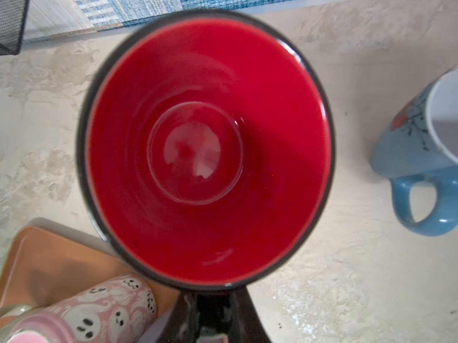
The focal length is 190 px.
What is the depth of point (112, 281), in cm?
23.1
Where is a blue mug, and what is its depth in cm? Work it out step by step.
Pixel: (433, 144)
Opposite edges: (430, 84), (430, 235)
Apparent span = 235 − 84 = 151 px
Physical span ≈ 10.1 cm
Depth = focal length × physical span / apparent span = 190 × 10.1 / 151 = 12.7 cm
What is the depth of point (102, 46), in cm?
37.1
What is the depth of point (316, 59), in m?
0.26
